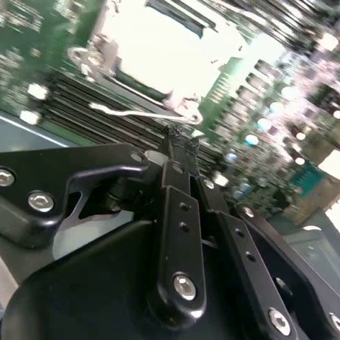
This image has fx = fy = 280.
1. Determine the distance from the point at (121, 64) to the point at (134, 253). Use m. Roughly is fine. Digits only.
0.14
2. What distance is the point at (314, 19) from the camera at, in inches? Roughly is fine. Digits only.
7
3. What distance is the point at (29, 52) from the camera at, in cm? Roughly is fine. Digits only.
18
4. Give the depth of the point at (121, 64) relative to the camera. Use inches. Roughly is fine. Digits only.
7
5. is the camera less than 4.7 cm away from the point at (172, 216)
No
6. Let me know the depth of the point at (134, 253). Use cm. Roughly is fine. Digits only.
7
